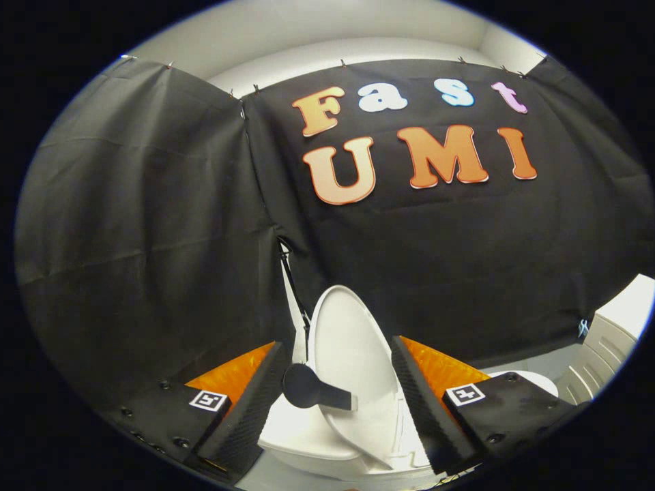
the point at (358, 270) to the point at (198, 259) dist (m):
0.759
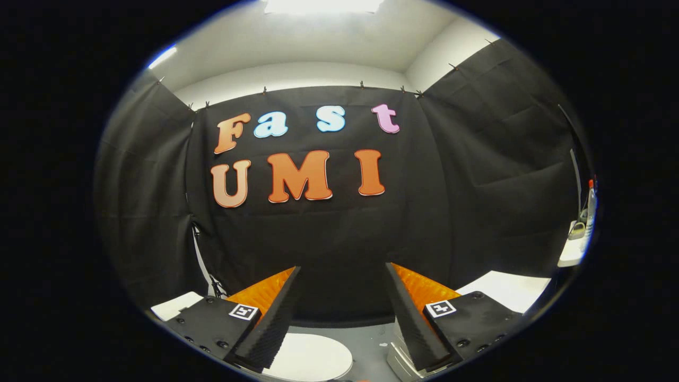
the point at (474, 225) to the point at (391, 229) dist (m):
0.638
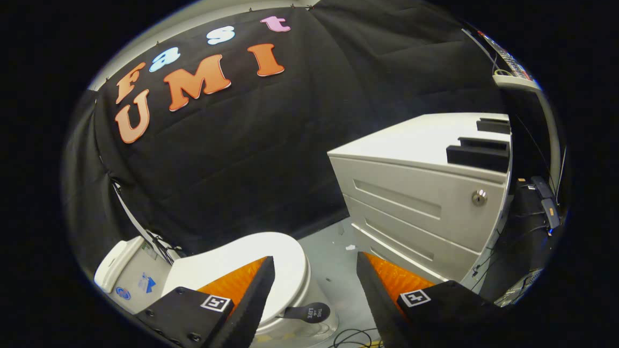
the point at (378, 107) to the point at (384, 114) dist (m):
0.073
